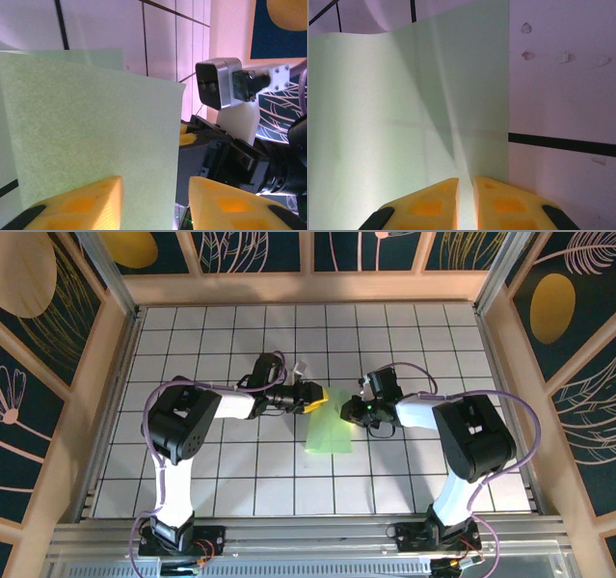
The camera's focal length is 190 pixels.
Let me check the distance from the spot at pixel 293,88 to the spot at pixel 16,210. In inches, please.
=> about 26.0 inches
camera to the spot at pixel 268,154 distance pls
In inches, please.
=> about 6.9 inches
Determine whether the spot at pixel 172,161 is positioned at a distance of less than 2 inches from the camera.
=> nope
